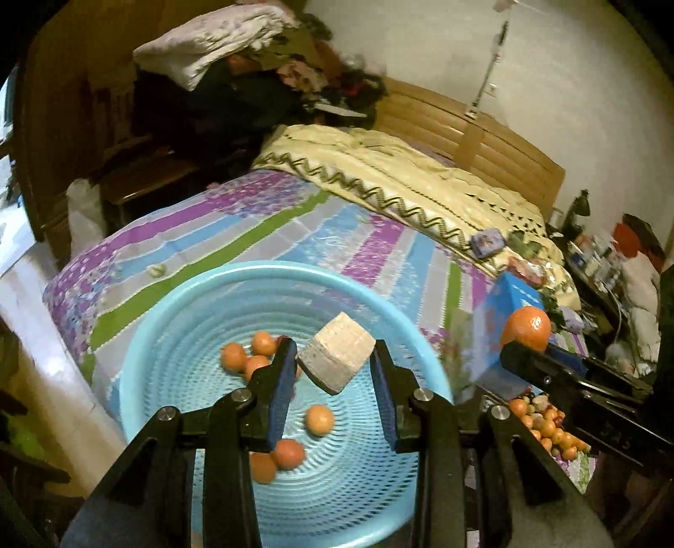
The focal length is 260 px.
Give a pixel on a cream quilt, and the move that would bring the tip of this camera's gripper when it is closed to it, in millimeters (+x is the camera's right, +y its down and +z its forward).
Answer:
(421, 181), offset (355, -448, 848)

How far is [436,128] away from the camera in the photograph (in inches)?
56.71

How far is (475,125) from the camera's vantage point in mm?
1323

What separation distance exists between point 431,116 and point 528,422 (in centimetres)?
178.5

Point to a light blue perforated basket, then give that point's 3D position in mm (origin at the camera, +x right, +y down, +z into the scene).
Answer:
[177, 321], at (-184, 46, 258)

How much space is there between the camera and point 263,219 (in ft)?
1.97

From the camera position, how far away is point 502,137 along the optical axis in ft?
4.20

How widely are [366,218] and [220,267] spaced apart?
53.9cm

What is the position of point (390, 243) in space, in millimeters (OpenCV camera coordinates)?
(148, -104, 692)

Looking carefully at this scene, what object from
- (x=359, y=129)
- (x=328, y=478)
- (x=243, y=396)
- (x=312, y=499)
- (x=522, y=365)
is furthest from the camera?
(x=359, y=129)

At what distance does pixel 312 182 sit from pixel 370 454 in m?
0.81

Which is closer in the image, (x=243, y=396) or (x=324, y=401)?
(x=243, y=396)

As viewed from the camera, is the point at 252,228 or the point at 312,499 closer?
the point at 312,499

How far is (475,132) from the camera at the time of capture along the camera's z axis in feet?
4.41

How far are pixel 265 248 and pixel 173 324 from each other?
0.30 metres

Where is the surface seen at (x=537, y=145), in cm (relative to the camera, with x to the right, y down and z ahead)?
(138.4, -93.9, 119.3)

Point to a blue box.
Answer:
(501,333)

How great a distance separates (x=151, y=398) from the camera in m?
0.19

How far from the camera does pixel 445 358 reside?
0.43m

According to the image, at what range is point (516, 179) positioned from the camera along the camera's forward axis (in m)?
1.35

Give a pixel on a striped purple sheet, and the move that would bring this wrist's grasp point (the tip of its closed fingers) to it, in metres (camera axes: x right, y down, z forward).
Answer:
(253, 228), offset (-0.189, -0.157, 0.432)

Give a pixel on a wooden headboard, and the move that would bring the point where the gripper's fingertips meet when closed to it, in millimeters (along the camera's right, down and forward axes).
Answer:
(485, 131), offset (997, -1041, 1181)
